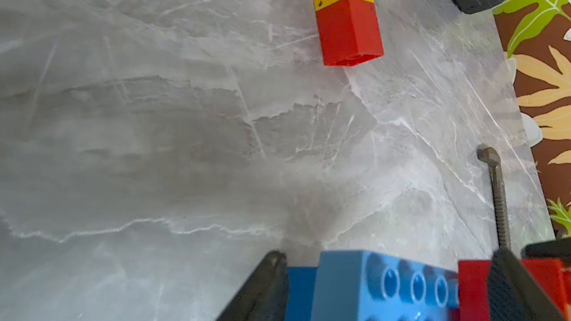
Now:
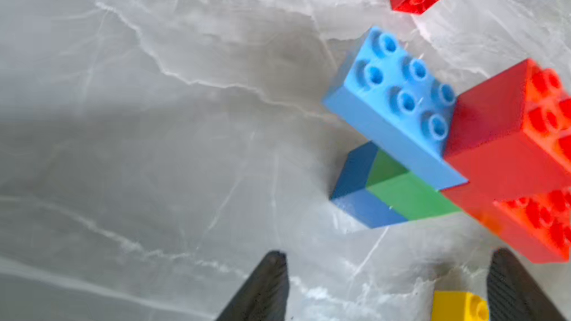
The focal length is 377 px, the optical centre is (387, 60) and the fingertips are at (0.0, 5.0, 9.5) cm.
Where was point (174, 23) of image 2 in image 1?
[32, 144]
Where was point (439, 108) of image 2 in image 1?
[436, 313]
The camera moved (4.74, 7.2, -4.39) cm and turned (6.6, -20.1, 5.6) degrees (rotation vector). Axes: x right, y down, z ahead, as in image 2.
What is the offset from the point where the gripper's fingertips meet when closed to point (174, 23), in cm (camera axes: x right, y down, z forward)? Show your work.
Same point in image 1: (32, 144)
Lens distortion: small
Without the rotation = (32, 144) rotated by (-6.6, 20.1, -5.6) degrees = (228, 191)
Disparity in y = 191 − 23 = 168 px
Pixels from centre = 191 − 60 = 131 px
Depth = (focal length × move down − pixels from centre × move ahead) / disparity = (377 × 7.2 − 131 × (-4.39)) / 168 = (2714.4 − (-575.09)) / 168 = 3289.49 / 168 = 19.6 cm
Right of the camera = (x − centre x) × depth / focal length = (174 − 387) × 19.6 / 377 = -11.1 cm
Down from the camera = (y − centre y) × depth / focal length = (23 − 60) × 19.6 / 377 = -1.9 cm
From the fingertips = (right, down, depth) − fingertips = (-11.1, -1.9, 19.6) − (0.0, 5.0, 9.5) = (-11.1, -6.9, 10.1) cm
Between the fingers? no
